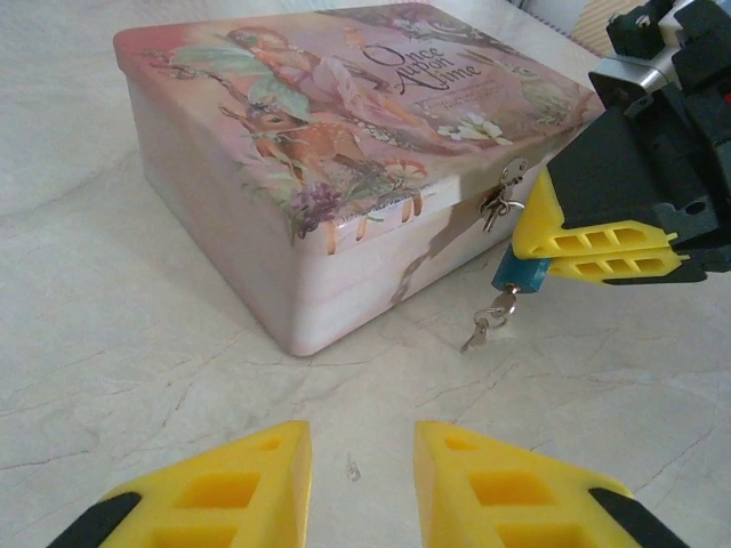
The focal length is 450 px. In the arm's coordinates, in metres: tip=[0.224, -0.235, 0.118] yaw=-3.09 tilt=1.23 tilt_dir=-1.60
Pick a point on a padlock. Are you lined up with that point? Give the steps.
Padlock: pixel (516, 275)
Spot straight below the gripper: below the picture
Error right in the picture ≈ 0.082 m
Error up in the picture ≈ 0.104 m
Picture right, in the arm's axes = (cos(yaw), sin(yaw)) = (cos(-3.09), sin(-3.09)) = (-0.999, -0.052)
Picture up, in the arm's axes = (-sin(yaw), cos(yaw)) = (0.052, -0.999)
Move = error right * picture right + error up * picture up = 0.082 * (-0.999, -0.052) + 0.104 * (0.052, -0.999) = (-0.077, -0.108) m
New position = tip + move = (0.224, -0.235) + (-0.077, -0.108) = (0.147, -0.343) m
Distance to move = sqrt((-0.077)^2 + (-0.108)^2) = 0.133 m
Lined up (within 0.02 m)? 0.133 >= 0.02, so no
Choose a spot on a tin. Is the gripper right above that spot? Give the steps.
Tin: pixel (230, 218)
Spot straight below the gripper: below the picture
Error right in the picture ≈ -0.049 m
Error up in the picture ≈ 0.118 m
Picture right, in the arm's axes = (cos(yaw), sin(yaw)) = (cos(-3.09), sin(-3.09)) = (-0.999, -0.052)
Picture up, in the arm's axes = (-sin(yaw), cos(yaw)) = (0.052, -0.999)
Move = error right * picture right + error up * picture up = -0.049 * (-0.999, -0.052) + 0.118 * (0.052, -0.999) = (0.055, -0.115) m
New position = tip + move = (0.224, -0.235) + (0.055, -0.115) = (0.279, -0.350) m
Distance to move = sqrt(0.055^2 + (-0.115)^2) = 0.127 m
Lined up (within 0.02 m)? 0.127 >= 0.02, so no
